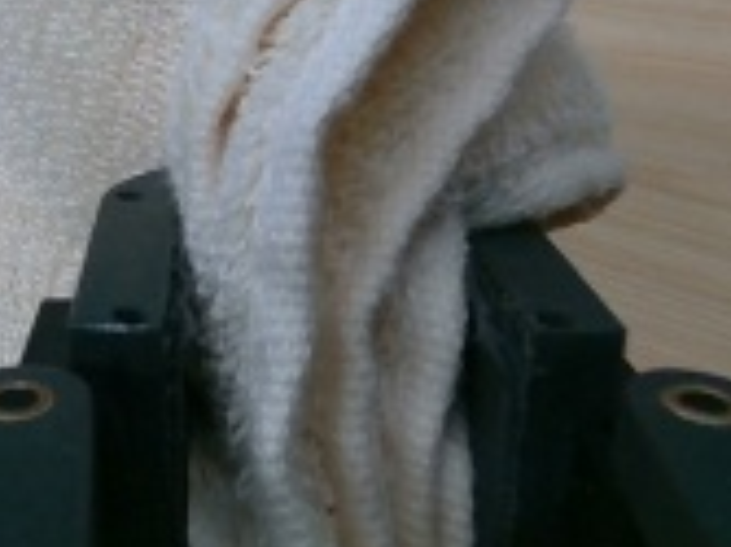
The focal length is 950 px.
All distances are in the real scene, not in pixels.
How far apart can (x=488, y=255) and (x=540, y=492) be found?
0.067ft

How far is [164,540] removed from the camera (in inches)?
3.09

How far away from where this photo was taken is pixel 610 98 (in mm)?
298

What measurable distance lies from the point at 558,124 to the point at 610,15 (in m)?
0.244

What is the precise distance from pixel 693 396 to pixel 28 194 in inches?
2.76

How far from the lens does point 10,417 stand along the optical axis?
6.5 cm

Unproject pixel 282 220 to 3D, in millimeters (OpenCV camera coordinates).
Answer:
(-7, -4, 76)

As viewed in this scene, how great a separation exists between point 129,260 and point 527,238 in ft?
0.121

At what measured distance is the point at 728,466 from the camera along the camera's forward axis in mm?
67

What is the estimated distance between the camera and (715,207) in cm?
26.7

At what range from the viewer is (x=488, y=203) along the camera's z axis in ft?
0.302

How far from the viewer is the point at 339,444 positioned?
8.2cm

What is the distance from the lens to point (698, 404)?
0.076 metres

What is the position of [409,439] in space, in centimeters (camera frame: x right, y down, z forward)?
(0.3, 1.4, 8.6)

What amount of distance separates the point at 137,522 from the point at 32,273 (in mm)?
37

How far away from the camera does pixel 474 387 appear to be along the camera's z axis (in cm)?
8.8

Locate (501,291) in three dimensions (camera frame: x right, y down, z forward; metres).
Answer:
(0.011, 0.001, 0.083)
